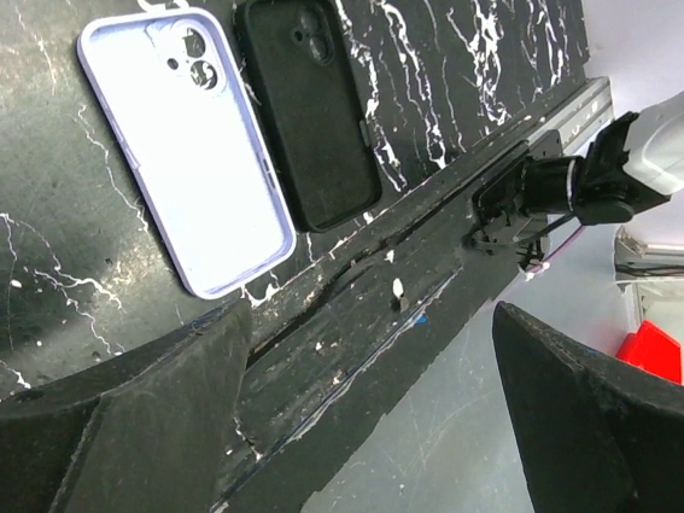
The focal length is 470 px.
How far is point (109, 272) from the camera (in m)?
0.24
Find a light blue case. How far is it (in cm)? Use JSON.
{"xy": [162, 71], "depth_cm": 25.0}
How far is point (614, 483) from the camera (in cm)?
7.5
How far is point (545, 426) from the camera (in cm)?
10.5
